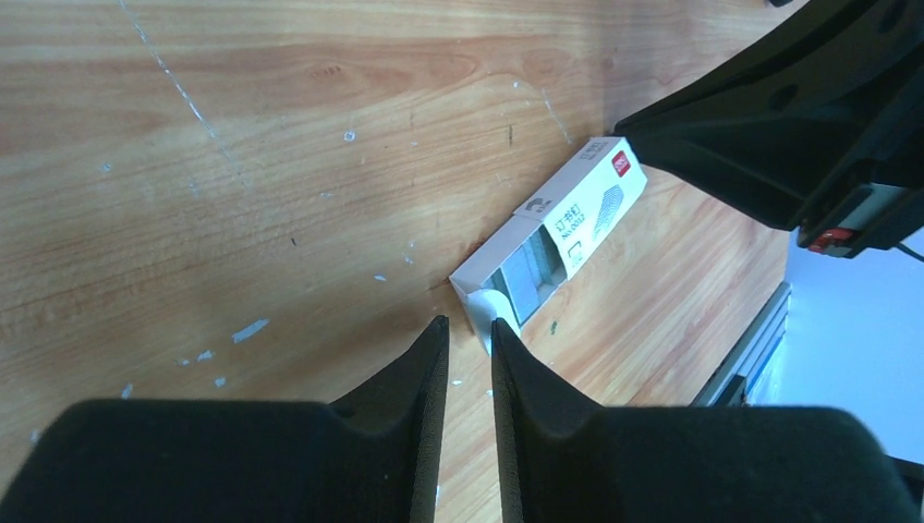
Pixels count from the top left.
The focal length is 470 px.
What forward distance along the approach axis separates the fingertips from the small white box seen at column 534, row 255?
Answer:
About 2.5 cm
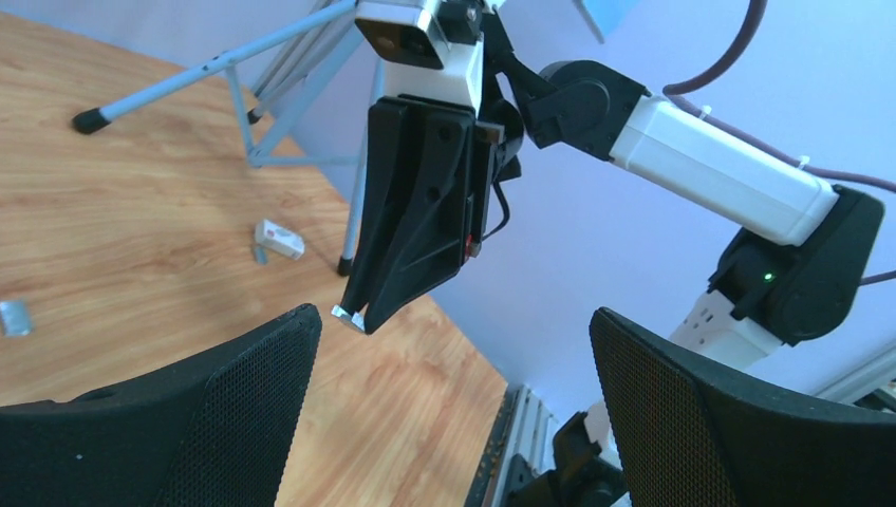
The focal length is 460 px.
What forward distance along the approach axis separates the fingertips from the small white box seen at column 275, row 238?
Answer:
About 27.2 cm
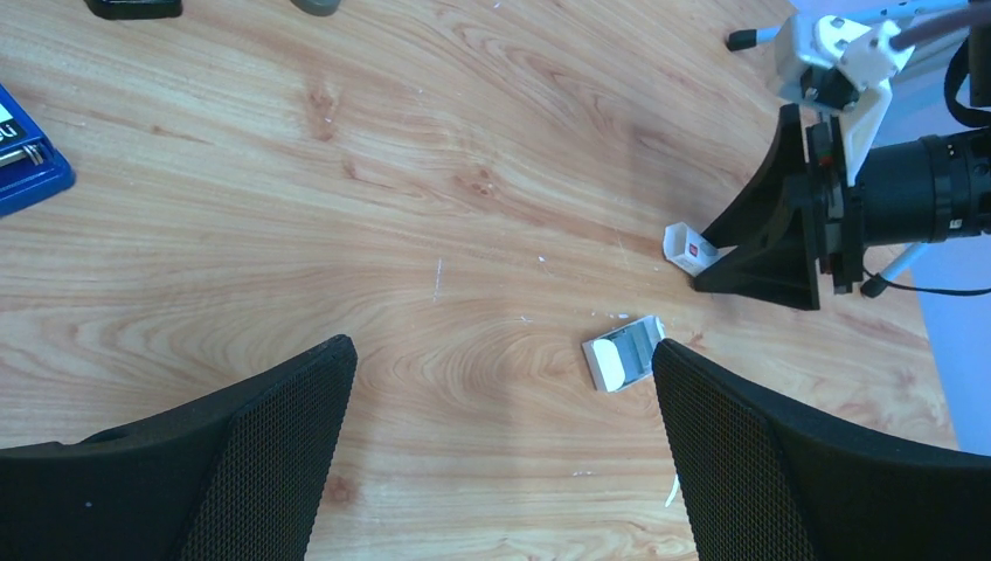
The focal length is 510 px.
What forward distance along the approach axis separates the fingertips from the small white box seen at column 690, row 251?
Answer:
About 16.9 cm
